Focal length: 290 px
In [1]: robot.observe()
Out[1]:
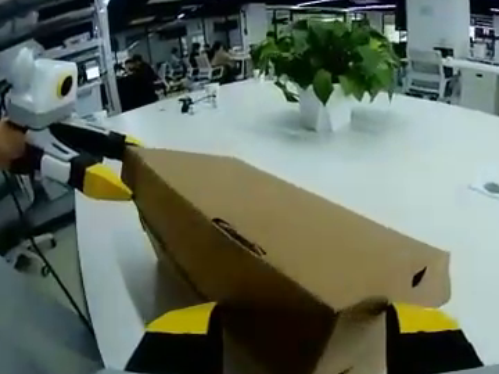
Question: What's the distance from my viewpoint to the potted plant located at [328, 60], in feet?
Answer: 2.0

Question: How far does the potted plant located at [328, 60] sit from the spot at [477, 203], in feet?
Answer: 1.5

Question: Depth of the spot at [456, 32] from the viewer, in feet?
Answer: 12.0

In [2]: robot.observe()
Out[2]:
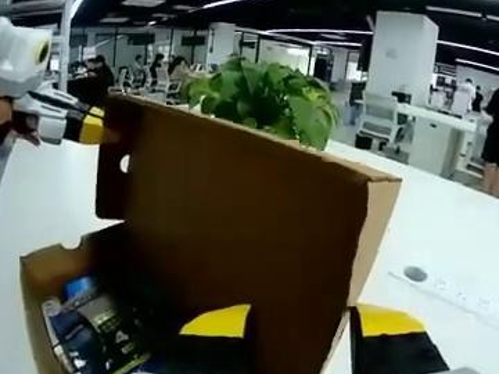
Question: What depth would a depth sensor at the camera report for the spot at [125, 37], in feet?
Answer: 18.4

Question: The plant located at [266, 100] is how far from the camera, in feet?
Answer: 2.0

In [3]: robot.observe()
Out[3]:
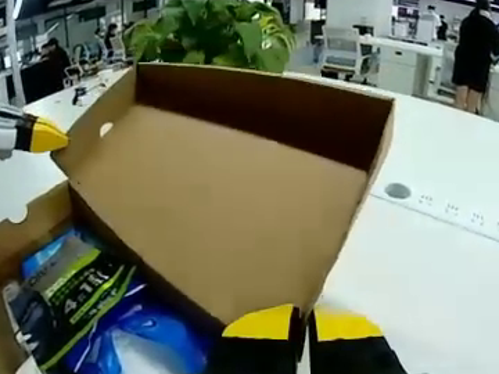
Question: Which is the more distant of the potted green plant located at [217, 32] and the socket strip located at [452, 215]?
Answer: potted green plant

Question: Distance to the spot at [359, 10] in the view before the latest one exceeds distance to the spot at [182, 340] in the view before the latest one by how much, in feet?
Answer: 15.1

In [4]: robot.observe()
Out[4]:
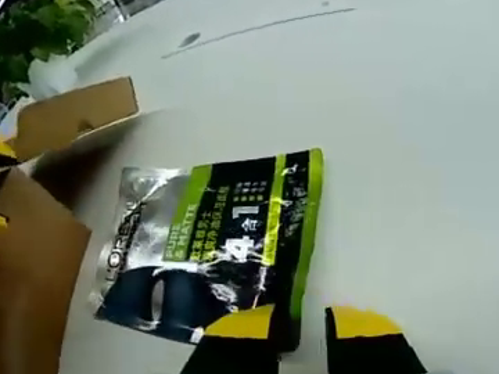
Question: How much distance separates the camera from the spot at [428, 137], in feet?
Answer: 0.5

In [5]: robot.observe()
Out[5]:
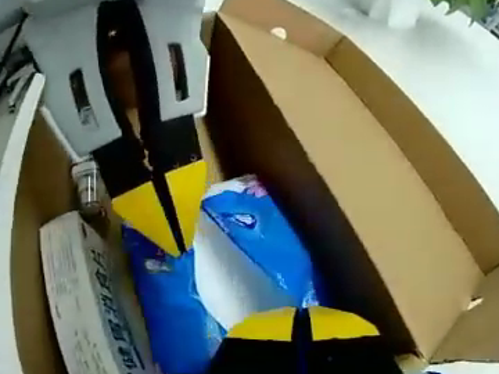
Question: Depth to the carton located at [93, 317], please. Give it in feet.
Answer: 0.4

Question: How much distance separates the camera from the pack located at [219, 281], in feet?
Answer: 0.4

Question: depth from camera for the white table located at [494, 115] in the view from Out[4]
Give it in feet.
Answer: 0.5

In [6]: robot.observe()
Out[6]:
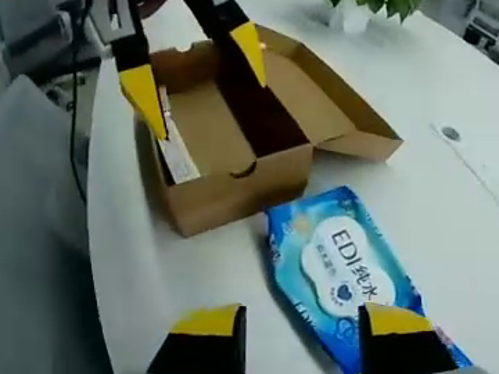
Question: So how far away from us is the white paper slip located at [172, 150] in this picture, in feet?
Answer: 1.1

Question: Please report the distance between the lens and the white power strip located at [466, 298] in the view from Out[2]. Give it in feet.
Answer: 1.1

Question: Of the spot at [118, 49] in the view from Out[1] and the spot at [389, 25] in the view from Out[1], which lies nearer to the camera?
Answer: spot at [389, 25] in the view from Out[1]

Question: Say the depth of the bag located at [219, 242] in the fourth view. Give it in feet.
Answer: 0.5

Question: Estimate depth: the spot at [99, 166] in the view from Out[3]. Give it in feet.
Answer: 0.9

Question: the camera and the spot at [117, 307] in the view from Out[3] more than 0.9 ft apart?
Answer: nope

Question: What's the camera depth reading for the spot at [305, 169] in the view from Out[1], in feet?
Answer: 1.8

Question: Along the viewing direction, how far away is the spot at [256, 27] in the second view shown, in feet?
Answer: 18.0

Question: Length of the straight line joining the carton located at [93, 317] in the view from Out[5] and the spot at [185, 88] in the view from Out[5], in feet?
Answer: 0.4

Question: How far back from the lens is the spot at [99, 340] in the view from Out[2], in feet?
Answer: 0.7

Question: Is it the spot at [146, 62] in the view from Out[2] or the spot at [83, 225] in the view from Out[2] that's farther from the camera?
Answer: spot at [146, 62] in the view from Out[2]

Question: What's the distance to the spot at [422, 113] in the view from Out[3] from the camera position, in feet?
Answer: 2.2

